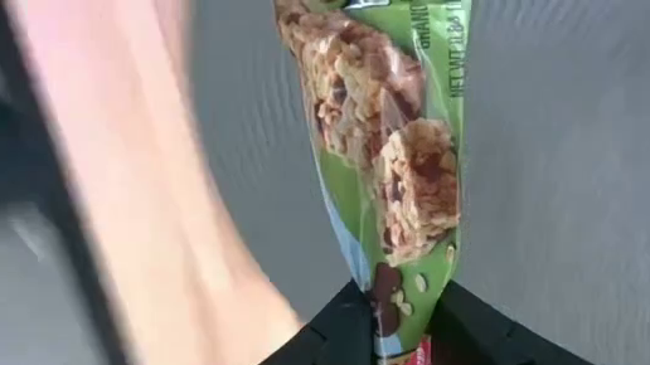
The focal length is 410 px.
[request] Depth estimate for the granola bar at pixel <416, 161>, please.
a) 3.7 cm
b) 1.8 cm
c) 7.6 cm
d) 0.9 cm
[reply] c)
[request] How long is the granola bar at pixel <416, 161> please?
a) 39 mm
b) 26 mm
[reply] b)
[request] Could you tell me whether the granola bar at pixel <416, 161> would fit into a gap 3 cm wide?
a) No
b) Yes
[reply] b)
